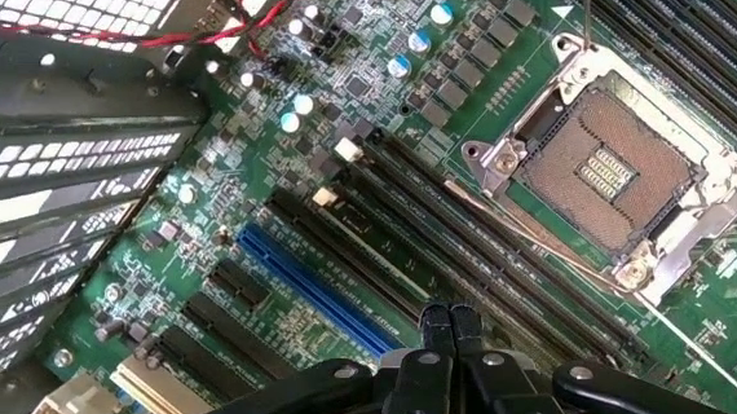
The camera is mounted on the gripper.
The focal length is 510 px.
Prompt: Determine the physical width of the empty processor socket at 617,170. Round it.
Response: 2 inches

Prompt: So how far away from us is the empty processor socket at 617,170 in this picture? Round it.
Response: 8 inches

